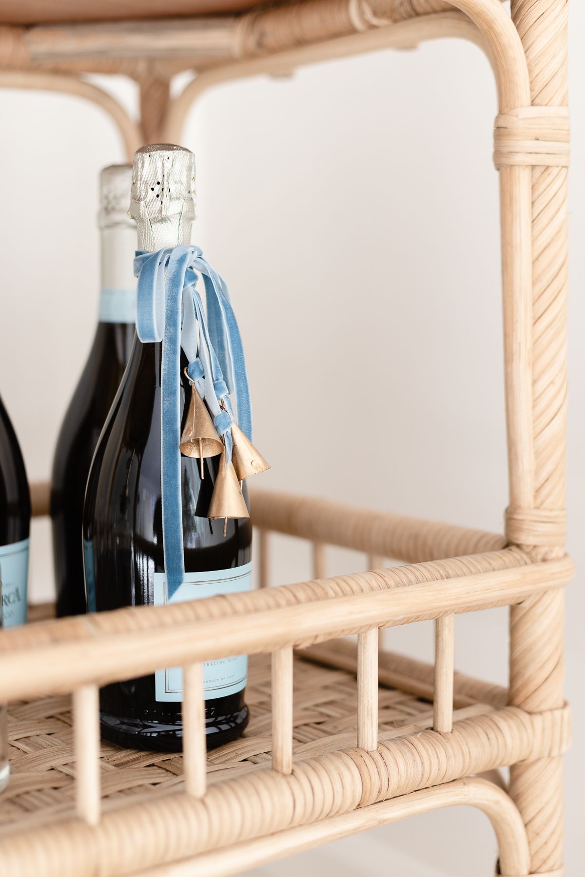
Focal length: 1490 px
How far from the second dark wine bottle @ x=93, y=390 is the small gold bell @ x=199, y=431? around 24.7cm
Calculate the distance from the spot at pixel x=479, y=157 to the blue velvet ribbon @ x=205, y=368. around 40.9cm
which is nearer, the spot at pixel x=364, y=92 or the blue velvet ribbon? the blue velvet ribbon
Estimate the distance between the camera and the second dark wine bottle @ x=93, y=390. around 91.4cm
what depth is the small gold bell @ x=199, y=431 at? around 68.2cm
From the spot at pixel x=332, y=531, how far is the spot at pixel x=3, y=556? around 20.8cm
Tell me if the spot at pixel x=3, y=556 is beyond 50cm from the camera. yes
